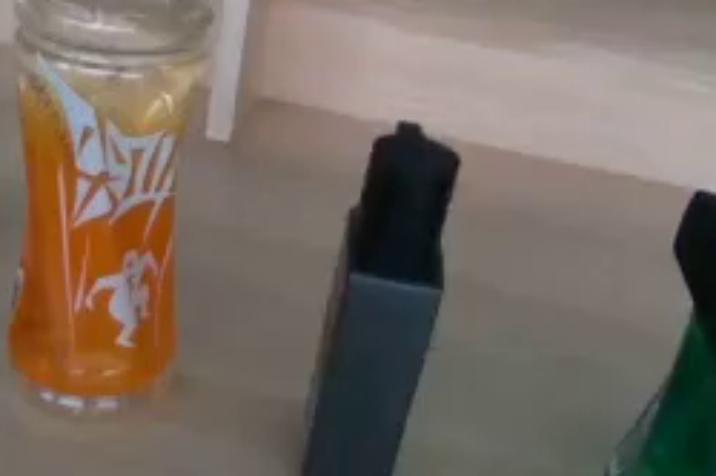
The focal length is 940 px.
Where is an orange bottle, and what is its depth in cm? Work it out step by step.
Pixel: (107, 124)
Edges: (19, 96), (194, 99)
Apparent span = √((194 − 19)² + (99 − 96)²) = 175 px
True span ≈ 6.0 cm
Distance = focal length × true span / apparent span = 940 × 6.0 / 175 = 32.2 cm
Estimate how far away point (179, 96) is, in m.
0.325
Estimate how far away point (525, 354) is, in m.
0.463
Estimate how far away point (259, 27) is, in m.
0.662
